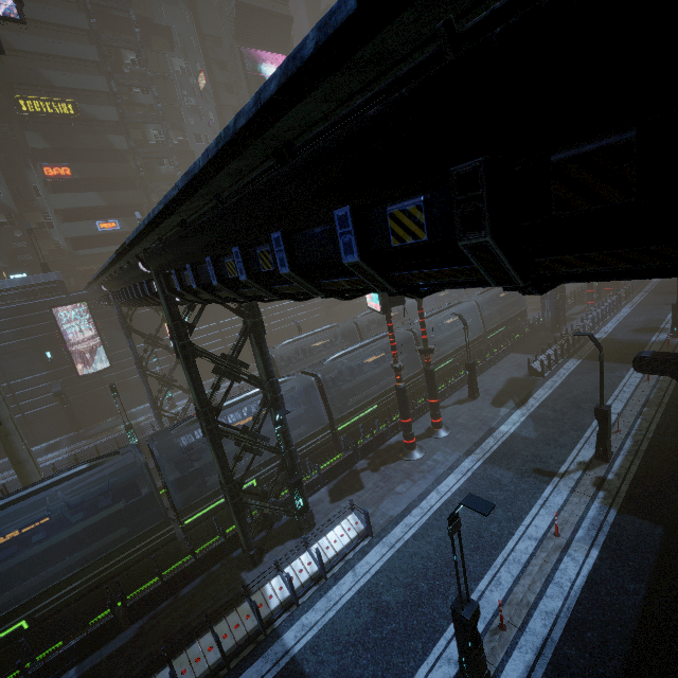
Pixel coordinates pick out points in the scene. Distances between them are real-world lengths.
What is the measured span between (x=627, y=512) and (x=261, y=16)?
218ft

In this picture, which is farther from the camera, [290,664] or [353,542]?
[353,542]

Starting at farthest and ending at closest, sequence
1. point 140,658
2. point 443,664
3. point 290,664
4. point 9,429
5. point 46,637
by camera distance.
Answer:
point 9,429 → point 46,637 → point 140,658 → point 290,664 → point 443,664

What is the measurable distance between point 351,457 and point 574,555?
9.72 m

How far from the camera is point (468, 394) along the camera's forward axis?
22078 mm

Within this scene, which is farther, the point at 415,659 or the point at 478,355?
the point at 478,355

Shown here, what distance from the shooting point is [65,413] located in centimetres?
3050

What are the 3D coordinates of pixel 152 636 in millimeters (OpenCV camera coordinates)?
(-6158, 9786, 11164)

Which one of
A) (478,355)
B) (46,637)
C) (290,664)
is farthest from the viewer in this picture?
(478,355)

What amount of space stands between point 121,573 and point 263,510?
5679 mm

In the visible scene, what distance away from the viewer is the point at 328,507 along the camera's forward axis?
15172 mm

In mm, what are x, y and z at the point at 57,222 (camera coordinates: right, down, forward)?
(-32124, -13249, 38719)

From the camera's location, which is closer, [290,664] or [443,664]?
[443,664]

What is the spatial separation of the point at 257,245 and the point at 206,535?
14.3 m

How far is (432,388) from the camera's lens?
60.2 feet

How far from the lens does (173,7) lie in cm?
4447

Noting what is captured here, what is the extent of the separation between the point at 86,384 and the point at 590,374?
133 feet

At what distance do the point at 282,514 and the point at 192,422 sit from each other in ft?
18.1

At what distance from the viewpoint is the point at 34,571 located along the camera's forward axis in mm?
12648

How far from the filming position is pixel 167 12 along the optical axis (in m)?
44.1

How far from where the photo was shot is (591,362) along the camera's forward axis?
927 inches

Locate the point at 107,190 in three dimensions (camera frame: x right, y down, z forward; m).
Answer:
(-26.80, -17.23, 39.25)

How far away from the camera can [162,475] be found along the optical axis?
13648 millimetres
